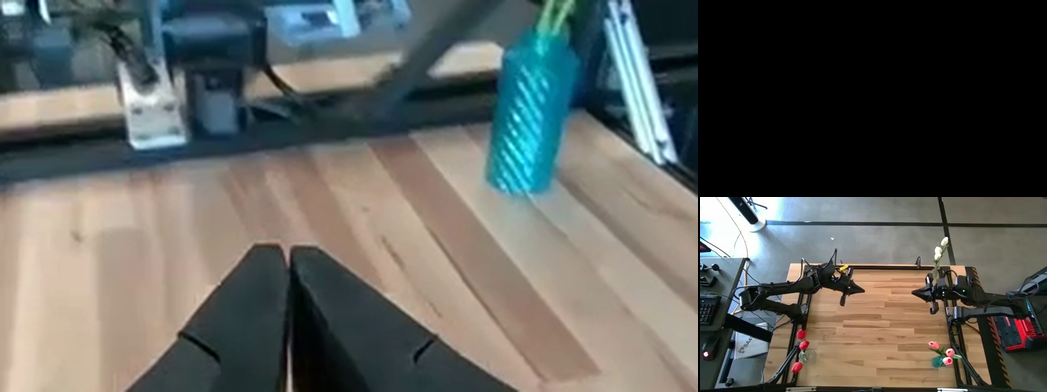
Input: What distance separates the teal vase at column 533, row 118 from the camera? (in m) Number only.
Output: 0.595
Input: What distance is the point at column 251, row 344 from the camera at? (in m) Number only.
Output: 0.072
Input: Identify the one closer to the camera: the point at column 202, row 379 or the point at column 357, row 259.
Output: point at column 202, row 379
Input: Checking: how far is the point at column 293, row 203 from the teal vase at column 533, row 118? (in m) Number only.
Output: 0.201
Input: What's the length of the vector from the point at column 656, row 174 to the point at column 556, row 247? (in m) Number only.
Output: 0.153
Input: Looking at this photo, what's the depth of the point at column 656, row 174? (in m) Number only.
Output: 0.664
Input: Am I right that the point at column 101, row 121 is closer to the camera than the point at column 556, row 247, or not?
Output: No.
